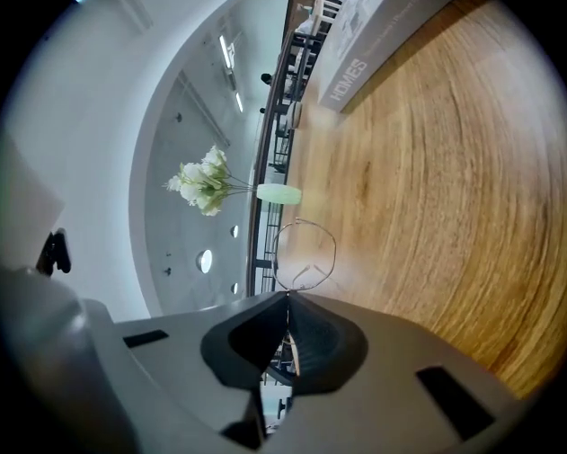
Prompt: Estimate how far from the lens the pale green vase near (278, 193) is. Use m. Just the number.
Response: 0.368

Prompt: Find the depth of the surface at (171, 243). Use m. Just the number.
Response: 3.187

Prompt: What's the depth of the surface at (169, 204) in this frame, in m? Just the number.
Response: 2.995

